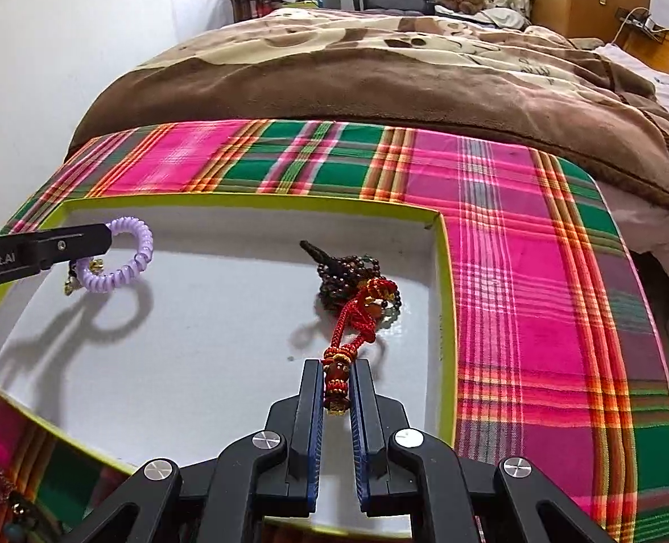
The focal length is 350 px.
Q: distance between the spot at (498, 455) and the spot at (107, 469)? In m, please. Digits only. 0.173
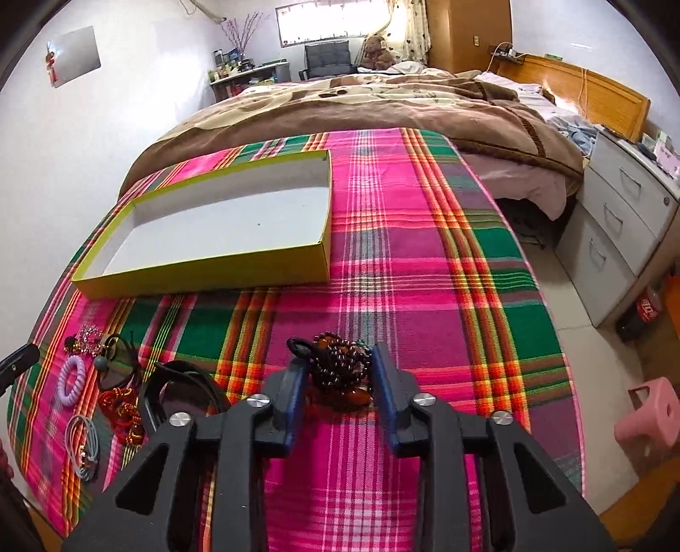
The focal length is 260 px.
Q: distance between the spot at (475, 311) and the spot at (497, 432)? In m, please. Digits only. 0.096
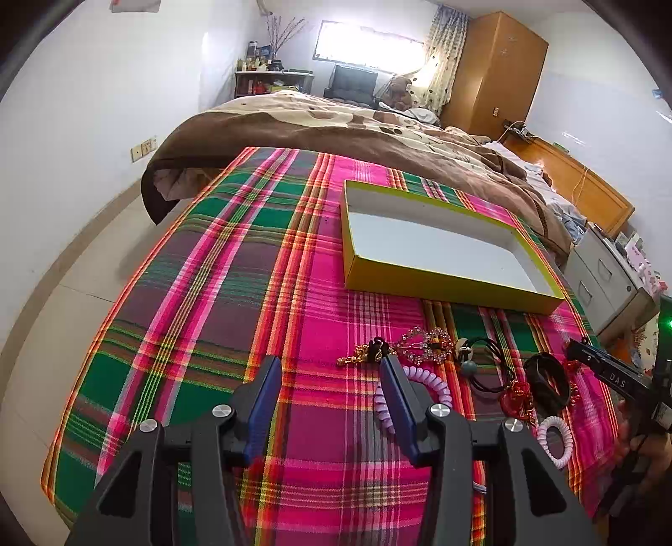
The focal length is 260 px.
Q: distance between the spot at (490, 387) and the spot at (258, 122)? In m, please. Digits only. 0.871
